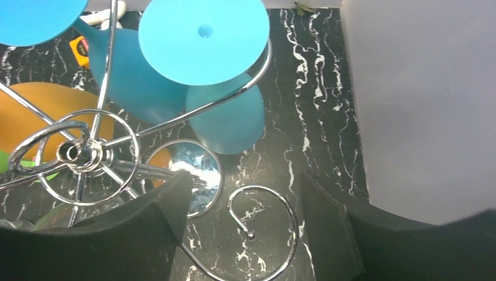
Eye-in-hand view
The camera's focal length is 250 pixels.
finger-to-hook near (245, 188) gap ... 0.32 m.
